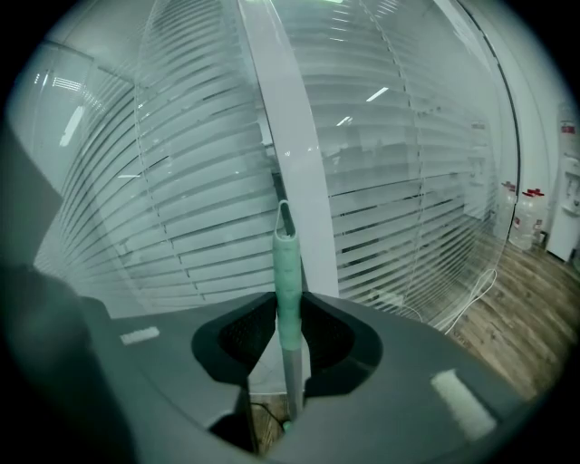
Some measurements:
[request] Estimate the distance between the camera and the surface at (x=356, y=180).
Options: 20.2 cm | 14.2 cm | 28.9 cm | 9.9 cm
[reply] 14.2 cm
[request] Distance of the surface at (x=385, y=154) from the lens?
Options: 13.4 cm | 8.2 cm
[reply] 13.4 cm
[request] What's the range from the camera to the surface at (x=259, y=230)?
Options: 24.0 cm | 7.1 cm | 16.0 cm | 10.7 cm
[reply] 16.0 cm
